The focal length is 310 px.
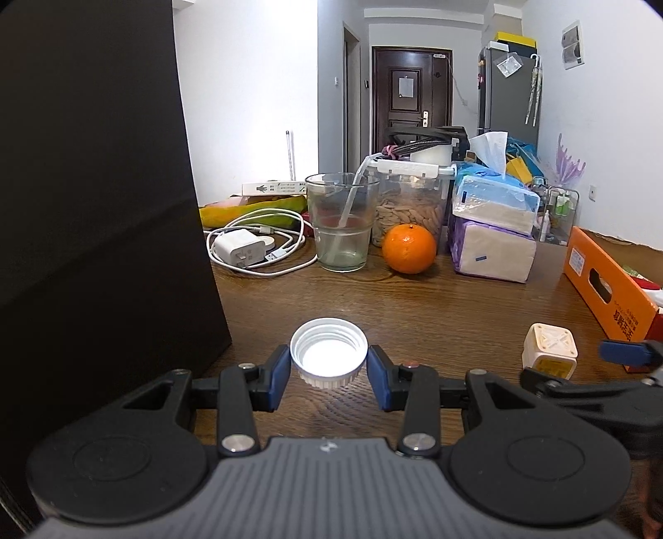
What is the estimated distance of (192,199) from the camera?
0.190 meters

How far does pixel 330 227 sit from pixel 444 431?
24.5 cm

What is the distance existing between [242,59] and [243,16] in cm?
47.2

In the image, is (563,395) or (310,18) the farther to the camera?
(310,18)

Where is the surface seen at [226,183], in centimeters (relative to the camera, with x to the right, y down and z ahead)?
(-103.1, -92.7, 286.5)

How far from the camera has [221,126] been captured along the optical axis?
2595 millimetres

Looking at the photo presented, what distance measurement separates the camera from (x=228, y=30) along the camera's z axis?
2.104m

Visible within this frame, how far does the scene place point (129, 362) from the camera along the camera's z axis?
5.94 inches

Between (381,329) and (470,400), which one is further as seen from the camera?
(381,329)

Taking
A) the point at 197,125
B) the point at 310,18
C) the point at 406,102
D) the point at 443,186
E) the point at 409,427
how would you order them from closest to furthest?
the point at 409,427
the point at 443,186
the point at 310,18
the point at 197,125
the point at 406,102

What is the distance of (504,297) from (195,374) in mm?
322

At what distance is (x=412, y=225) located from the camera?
355 millimetres

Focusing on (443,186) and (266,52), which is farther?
(266,52)

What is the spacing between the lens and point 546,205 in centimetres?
161.7

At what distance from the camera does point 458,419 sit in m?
0.180

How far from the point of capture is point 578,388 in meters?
0.114

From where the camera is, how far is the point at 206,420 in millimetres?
182

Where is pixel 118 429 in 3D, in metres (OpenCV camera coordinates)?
(-0.050, 0.036, 0.054)

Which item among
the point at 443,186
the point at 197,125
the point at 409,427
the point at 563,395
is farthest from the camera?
the point at 197,125

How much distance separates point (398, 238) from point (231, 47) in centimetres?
295.0

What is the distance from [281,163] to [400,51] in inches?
111.81

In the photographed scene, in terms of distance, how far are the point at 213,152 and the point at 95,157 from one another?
120.73 inches

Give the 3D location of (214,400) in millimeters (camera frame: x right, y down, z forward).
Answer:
(-39, 42, 94)
